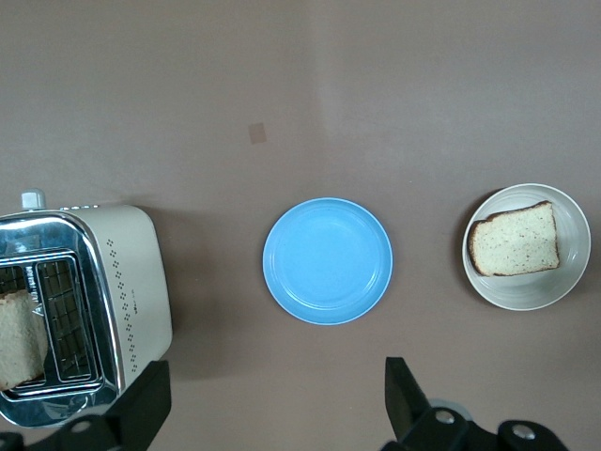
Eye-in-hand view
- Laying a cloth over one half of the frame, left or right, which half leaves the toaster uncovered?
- Right
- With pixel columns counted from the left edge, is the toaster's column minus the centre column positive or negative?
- Negative
